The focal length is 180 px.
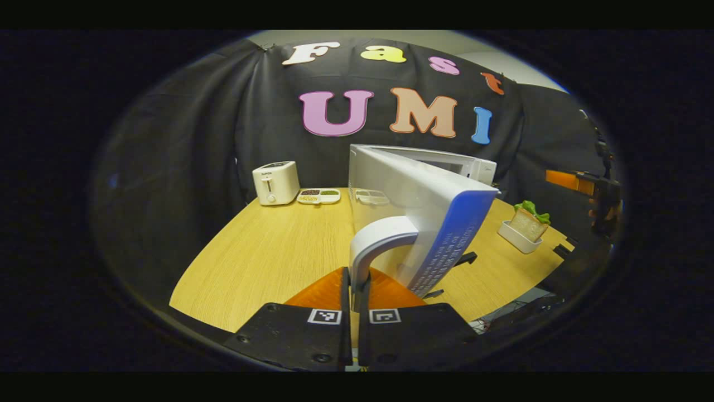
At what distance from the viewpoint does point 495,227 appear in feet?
1.449

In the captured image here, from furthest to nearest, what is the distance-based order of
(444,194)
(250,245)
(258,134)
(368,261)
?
(258,134)
(250,245)
(368,261)
(444,194)

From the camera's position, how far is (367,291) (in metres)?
0.101

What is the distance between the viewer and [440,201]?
0.270 ft

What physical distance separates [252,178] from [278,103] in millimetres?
411

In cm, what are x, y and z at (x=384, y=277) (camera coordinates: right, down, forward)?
(2.0, 6.1, 12.1)

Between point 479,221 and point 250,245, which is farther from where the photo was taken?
point 250,245

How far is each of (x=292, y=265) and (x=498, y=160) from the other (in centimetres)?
118.4

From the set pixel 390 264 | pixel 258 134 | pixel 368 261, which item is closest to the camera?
pixel 368 261

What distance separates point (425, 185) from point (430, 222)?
0.078 ft

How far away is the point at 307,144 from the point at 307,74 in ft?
1.218

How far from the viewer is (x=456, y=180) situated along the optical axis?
89 millimetres

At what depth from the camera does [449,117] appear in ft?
2.257

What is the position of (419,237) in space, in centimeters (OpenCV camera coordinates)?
(3.7, 2.2, 10.0)

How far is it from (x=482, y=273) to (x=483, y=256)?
66 millimetres

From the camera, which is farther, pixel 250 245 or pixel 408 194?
pixel 250 245

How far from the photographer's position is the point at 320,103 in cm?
61.5

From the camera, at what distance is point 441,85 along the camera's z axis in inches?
23.66

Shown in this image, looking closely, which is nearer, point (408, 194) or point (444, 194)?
point (444, 194)

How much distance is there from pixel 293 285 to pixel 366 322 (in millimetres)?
222

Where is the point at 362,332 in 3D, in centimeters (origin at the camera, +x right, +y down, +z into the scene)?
(0.2, 6.3, 5.9)

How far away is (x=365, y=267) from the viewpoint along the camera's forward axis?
108 mm

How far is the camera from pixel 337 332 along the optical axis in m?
0.057
